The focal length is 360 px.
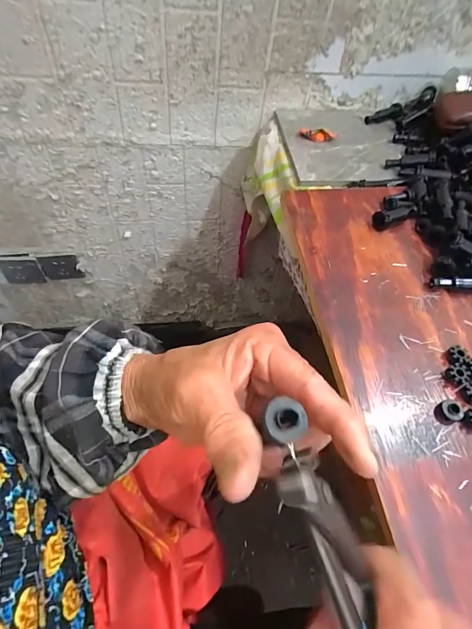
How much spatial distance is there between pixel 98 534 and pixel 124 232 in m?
0.652

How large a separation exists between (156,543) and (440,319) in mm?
372

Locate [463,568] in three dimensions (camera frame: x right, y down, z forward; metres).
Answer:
(0.163, 0.182, 0.258)

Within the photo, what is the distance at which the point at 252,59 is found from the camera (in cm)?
53.5

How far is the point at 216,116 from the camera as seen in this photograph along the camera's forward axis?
611 mm

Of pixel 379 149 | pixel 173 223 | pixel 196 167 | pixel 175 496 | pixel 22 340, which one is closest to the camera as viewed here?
pixel 22 340

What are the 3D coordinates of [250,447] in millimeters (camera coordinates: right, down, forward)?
(6, 53, 144)

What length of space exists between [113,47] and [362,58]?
0.378m

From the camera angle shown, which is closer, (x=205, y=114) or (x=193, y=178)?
(x=205, y=114)

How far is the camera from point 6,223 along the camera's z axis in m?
0.758

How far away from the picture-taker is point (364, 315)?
1.215 ft

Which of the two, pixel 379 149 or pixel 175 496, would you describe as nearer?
pixel 175 496

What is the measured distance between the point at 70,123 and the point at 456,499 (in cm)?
71.8

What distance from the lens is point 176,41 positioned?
0.504 meters

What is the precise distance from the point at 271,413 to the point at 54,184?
708 millimetres

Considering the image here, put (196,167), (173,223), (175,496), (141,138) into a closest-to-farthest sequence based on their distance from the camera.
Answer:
1. (175,496)
2. (141,138)
3. (196,167)
4. (173,223)

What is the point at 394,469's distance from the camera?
29.1 cm

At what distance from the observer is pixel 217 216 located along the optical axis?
80.9cm

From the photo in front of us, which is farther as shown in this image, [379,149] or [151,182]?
[151,182]

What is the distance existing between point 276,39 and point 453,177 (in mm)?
323

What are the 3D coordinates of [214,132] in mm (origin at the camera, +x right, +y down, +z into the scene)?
(-39, -328, 636)

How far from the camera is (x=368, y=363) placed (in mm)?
342

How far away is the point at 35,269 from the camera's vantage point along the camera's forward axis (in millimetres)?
882
